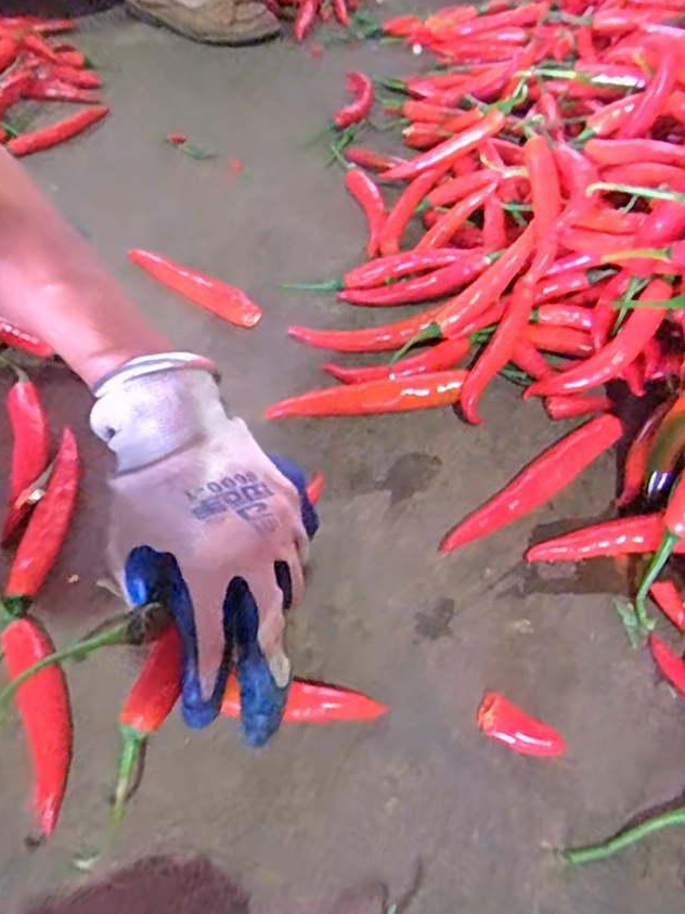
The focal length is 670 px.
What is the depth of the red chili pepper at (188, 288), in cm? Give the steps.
Endpoints: (130, 250), (260, 321)
Real size ≈ 11.9 cm
Size in the image = √((260 - 130)² + (321 - 250)²) = 148 px
Distance = focal length × real size / size in the image = 670 × 11.9 / 148 = 53.9 cm
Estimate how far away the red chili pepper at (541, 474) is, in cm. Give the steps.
Endpoints: (448, 551), (615, 415)
Real size ≈ 13.3 cm
Size in the image = √((615 - 448)² + (551 - 415)²) = 215 px
Distance = focal length × real size / size in the image = 670 × 13.3 / 215 = 41.4 cm
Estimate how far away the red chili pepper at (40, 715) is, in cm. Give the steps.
Endpoints: (12, 619), (53, 827)
Real size ≈ 10.4 cm
Size in the image = √((53 - 12)² + (827 - 619)²) = 212 px
Distance = focal length × real size / size in the image = 670 × 10.4 / 212 = 32.9 cm
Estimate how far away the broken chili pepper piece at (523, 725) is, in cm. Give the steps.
Endpoints: (480, 701), (561, 754)
Real size ≈ 4.7 cm
Size in the image = √((561 - 480)² + (754 - 701)²) = 97 px
Distance = focal length × real size / size in the image = 670 × 4.7 / 97 = 32.5 cm
